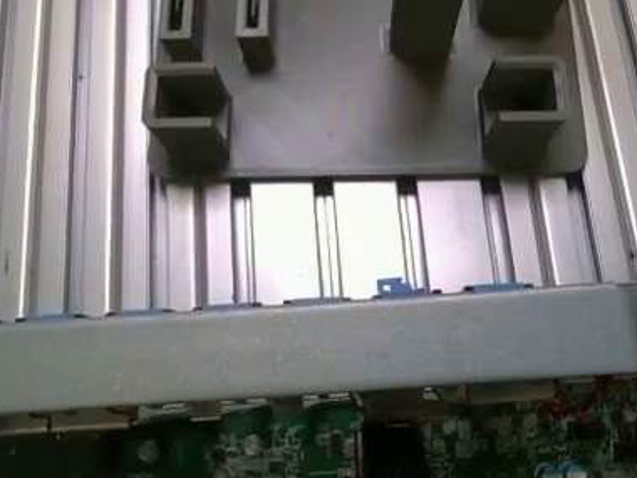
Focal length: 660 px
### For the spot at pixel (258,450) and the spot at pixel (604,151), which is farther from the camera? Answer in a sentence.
It's the spot at pixel (604,151).

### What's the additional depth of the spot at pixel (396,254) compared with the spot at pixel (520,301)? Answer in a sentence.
I'd say 7.1 inches.

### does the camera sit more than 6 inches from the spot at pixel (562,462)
yep

